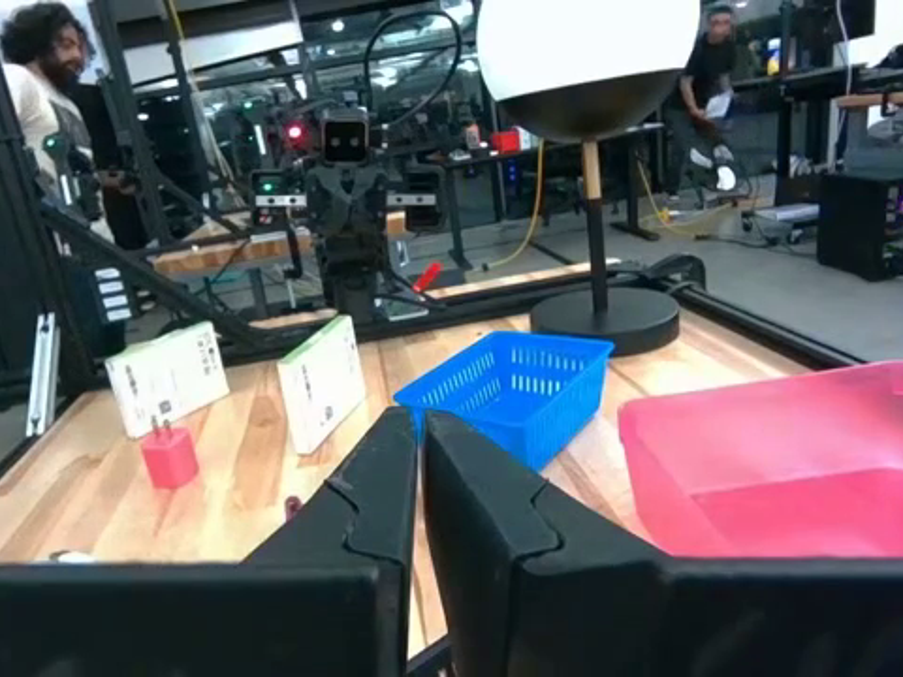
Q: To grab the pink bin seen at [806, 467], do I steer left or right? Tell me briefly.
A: Going by the photo, right.
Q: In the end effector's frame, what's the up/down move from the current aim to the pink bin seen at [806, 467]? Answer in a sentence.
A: Shift 0.15 m down to line up.
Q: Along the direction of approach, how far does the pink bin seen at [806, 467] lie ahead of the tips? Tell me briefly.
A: 0.23 m.
